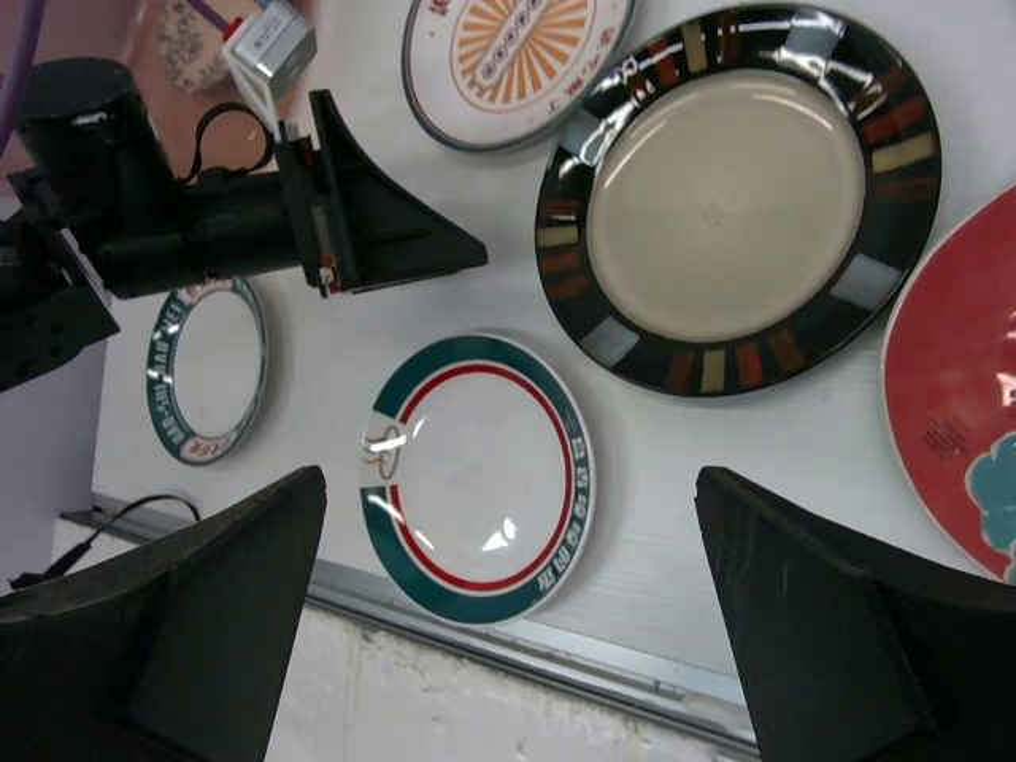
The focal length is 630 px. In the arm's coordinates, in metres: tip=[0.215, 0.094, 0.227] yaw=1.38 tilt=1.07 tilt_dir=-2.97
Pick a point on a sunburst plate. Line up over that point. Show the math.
Sunburst plate: pixel (516, 56)
Spot straight below the gripper: (741, 469)
Error right in the picture ≈ -0.140 m
Error up in the picture ≈ 0.296 m
Picture right, in the arm's axes = (cos(yaw), sin(yaw)) = (cos(1.38), sin(1.38)) = (0.190, 0.982)
Picture up, in the arm's axes = (-sin(yaw), cos(yaw)) = (-0.982, 0.190)
Move = error right × picture right + error up × picture up = -0.140 × (0.190, 0.982) + 0.296 × (-0.982, 0.190) = (-0.317, -0.081) m
Target = tip + move = (0.215, 0.094) + (-0.317, -0.081) = (-0.102, 0.013) m
Distance to move = √((-0.317)² + (-0.081)²) = 0.327 m
Lined up already (within 0.02 m)? 0.327 ≥ 0.02, so no
